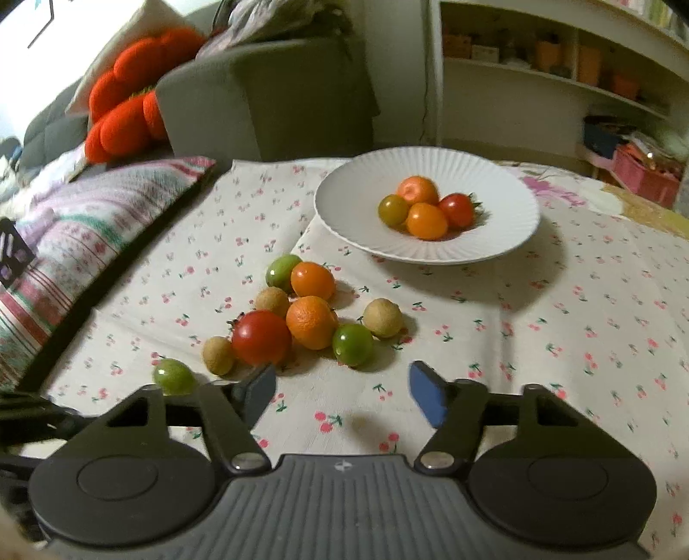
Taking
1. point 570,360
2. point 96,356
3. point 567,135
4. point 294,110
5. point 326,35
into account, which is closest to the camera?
point 570,360

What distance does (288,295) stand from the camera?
261 mm

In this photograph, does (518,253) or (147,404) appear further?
(518,253)

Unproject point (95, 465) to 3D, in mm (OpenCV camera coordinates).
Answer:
(-50, 35, 43)

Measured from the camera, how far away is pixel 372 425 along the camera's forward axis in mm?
178

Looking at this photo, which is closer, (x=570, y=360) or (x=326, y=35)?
(x=570, y=360)

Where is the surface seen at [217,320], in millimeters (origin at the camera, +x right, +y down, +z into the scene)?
(-104, 23, 253)

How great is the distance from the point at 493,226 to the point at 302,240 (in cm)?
18.4

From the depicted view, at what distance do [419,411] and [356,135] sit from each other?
86.3 centimetres

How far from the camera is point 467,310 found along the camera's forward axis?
0.230 metres

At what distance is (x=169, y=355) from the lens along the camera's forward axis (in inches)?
9.10

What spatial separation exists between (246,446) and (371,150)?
47.95 inches

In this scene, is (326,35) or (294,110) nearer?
(294,110)

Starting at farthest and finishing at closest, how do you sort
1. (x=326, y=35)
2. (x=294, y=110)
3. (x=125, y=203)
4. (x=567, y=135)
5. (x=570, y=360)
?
(x=567, y=135) → (x=326, y=35) → (x=294, y=110) → (x=125, y=203) → (x=570, y=360)

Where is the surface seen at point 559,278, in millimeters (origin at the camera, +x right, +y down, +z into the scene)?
(198, -13, 244)

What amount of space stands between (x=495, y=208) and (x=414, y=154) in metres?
0.124

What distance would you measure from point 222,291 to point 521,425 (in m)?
0.265

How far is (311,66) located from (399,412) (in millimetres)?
621

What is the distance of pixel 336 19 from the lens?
560mm

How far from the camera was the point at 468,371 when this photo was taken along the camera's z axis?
192 millimetres

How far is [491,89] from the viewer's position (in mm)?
925

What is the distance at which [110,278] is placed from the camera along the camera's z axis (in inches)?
12.07

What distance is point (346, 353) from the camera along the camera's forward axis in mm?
200
